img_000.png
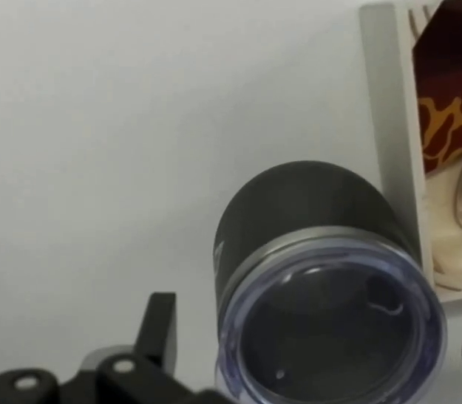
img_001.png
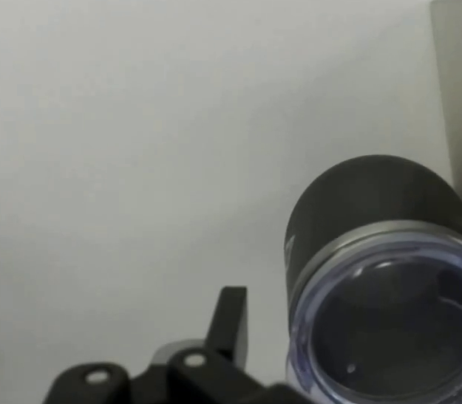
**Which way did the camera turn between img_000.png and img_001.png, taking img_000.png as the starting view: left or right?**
Left.

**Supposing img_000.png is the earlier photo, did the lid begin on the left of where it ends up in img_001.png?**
Yes.

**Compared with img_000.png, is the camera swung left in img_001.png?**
Yes.

